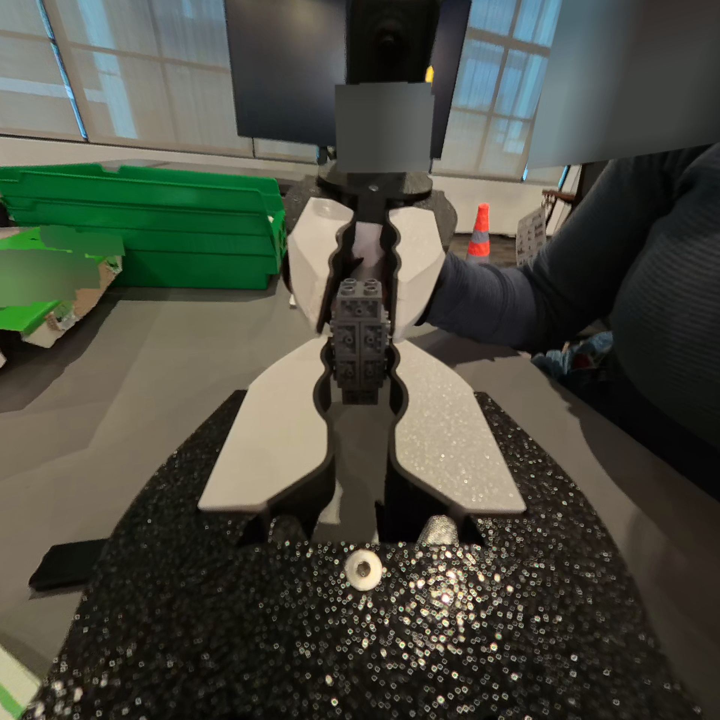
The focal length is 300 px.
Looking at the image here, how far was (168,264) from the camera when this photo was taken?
1.293 feet

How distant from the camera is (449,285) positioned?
0.942 feet

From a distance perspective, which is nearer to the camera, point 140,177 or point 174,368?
point 174,368

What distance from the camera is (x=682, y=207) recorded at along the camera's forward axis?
21.6cm

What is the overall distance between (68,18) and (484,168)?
14.226 ft

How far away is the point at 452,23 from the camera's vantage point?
2.15m

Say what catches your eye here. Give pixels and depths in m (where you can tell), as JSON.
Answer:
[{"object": "large wall-mounted display", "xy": [342, 66]}, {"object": "lego tower", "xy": [359, 342], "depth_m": 0.115}, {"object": "orange traffic cone", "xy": [480, 236], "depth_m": 1.436}]

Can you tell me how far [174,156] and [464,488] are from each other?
414.6 cm

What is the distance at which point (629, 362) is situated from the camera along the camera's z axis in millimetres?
240

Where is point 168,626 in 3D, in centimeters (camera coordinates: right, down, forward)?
(-2.8, 3.8, 4.3)

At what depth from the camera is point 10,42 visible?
8.123 feet

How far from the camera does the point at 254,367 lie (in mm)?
280

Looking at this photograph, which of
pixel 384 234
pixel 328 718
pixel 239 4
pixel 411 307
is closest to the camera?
pixel 328 718

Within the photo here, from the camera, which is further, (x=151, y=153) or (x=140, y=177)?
(x=151, y=153)

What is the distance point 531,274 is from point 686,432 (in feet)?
0.65

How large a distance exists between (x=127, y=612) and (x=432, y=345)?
0.32 meters

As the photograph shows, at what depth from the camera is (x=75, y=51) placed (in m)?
2.60

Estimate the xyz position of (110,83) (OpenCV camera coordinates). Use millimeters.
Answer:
(-2268, -2513, 2741)
